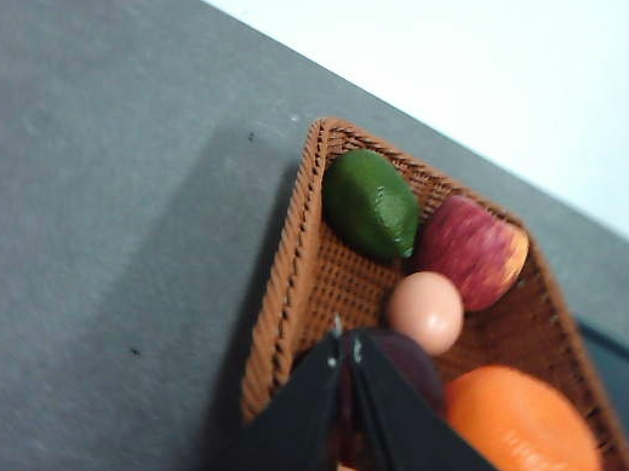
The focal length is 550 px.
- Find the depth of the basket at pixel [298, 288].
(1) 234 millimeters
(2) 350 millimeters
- 1
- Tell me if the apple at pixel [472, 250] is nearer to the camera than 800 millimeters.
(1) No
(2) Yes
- 2
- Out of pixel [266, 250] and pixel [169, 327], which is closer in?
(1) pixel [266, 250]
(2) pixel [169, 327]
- 2
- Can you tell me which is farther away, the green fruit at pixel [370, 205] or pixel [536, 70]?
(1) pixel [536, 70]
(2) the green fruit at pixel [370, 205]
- 1
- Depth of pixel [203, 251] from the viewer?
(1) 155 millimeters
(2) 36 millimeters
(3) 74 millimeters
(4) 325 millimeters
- 4
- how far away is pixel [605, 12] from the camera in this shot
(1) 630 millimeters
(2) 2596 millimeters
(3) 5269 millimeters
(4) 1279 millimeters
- 1
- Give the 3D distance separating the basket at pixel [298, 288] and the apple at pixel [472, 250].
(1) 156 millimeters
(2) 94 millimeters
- 1
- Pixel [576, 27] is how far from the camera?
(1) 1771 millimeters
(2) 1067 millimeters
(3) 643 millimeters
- 3
